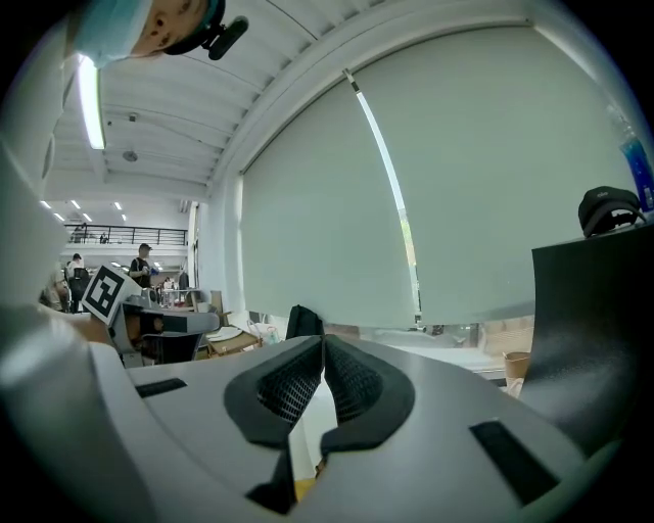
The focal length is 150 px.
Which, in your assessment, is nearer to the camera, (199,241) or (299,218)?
(299,218)

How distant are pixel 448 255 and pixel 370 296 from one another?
1.352ft

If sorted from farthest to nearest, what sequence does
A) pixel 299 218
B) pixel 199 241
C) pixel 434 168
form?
1. pixel 199 241
2. pixel 299 218
3. pixel 434 168

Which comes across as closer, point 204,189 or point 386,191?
point 386,191

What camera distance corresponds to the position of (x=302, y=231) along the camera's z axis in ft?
3.48

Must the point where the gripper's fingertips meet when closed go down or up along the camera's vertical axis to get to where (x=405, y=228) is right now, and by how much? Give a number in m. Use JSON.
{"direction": "up", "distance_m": 0.186}

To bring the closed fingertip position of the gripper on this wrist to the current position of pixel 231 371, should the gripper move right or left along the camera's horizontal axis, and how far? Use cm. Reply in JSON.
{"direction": "left", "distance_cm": 3.3}

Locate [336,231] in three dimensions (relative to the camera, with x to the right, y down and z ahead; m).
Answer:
(0.068, -0.153, 0.886)

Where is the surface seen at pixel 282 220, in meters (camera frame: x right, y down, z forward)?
(-0.346, -0.306, 1.212)

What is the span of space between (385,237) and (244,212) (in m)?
1.66

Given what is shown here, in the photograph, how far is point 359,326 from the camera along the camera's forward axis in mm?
806

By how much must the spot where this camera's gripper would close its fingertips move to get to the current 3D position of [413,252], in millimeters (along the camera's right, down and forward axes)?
(395, -74, 516)

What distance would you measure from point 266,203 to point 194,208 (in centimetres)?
638.1

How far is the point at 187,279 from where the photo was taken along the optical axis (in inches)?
200.43

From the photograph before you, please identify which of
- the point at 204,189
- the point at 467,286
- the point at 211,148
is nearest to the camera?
the point at 467,286

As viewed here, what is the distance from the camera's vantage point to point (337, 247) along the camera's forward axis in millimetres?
884

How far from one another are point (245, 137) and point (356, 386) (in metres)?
2.18

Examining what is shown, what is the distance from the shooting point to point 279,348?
0.267 ft

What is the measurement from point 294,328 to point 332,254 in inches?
21.66

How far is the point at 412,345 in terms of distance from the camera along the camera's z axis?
1.00 meters

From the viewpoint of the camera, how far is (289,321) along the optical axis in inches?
39.78

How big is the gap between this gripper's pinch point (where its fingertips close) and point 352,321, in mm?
805

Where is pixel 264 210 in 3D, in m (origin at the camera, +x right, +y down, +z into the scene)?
(-0.588, -0.452, 1.401)

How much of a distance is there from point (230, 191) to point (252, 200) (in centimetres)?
51.5

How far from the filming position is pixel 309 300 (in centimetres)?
102.3

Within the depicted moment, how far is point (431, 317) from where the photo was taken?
0.56m

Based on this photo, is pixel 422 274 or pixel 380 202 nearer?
pixel 422 274
